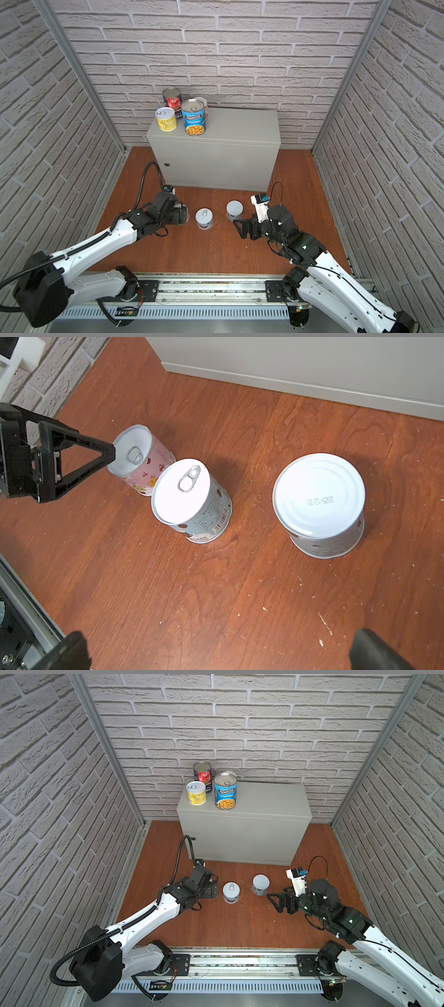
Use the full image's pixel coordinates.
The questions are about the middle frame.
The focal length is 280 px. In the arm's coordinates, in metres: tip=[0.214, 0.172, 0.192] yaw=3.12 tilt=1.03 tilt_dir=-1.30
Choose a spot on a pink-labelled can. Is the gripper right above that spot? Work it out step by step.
Pink-labelled can: pixel (135, 457)
Going straight down, the gripper lands at: (306, 645)
Error right in the image ≈ -0.177 m
Error up in the image ≈ 0.205 m
Image right, in the arm's axes = (cos(yaw), sin(yaw)) = (cos(3.12), sin(3.12)) = (-1.000, 0.022)
Image up, in the arm's axes = (-sin(yaw), cos(yaw)) = (-0.022, -1.000)
Move = error right × image right + error up × image up = -0.177 × (-1.000, 0.022) + 0.205 × (-0.022, -1.000) = (0.172, -0.209) m
Target = tip + move = (0.214, 0.172) + (0.172, -0.209) = (0.386, -0.037) m
Length of the move = √(0.172² + (-0.209)²) = 0.271 m
Lined up (within 0.02 m)? 0.271 ≥ 0.02, so no
